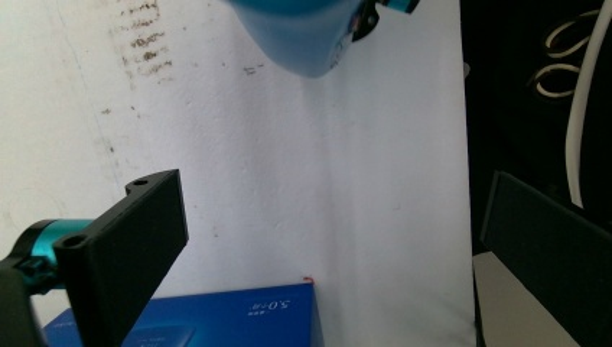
Query: How much distance separates the camera from the point at (160, 64)?
a. 84.1 cm
b. 24.6 cm
c. 45.5 cm
Result: b
Query: Camera-to-point at (513, 203) range?
a. 2.7 cm
b. 4.8 cm
c. 15.4 cm
d. 8.6 cm
Result: d
Query: How long would a straight line from the point at (16, 181) to the point at (142, 249) be?
a. 76.9 cm
b. 47.6 cm
c. 29.5 cm
d. 18.2 cm
Result: c
Query: What's the z-distance of the point at (146, 165) from the camera?
a. 42.2 cm
b. 26.6 cm
Result: b
